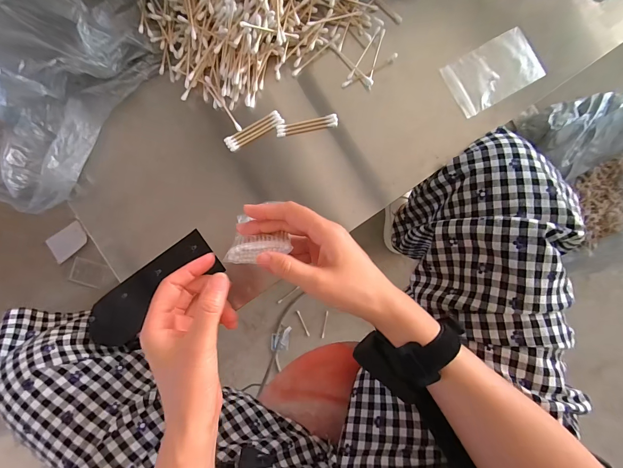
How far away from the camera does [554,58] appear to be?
359mm

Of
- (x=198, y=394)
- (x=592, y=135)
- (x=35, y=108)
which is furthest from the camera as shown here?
(x=592, y=135)

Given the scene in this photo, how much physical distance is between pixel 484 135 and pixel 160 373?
0.402 meters

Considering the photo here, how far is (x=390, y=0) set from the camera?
14.68 inches

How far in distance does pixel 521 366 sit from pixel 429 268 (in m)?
0.122

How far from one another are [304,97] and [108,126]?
23.5cm

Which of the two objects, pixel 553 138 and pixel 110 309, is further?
pixel 553 138

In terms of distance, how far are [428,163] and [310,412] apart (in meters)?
0.340

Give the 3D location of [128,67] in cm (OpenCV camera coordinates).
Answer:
(-21.6, -19.6, 36.6)

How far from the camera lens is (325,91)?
37.6 centimetres

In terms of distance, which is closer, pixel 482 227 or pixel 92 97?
pixel 482 227

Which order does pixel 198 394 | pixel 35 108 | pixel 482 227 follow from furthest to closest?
1. pixel 35 108
2. pixel 482 227
3. pixel 198 394

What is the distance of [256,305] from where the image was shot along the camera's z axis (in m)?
0.839

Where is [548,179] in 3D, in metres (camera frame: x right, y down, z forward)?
(0.233, -0.053, 0.305)

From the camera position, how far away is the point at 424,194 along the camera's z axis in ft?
1.252

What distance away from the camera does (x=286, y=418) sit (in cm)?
38.2

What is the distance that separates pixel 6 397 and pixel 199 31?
1.454 ft

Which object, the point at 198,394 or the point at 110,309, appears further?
the point at 110,309

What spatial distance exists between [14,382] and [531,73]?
26.24 inches

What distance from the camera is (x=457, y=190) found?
0.340m

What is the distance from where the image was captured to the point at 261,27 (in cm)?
33.2

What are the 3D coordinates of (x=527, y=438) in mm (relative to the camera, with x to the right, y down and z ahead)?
(164, 156, 236)

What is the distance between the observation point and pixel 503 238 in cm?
29.3
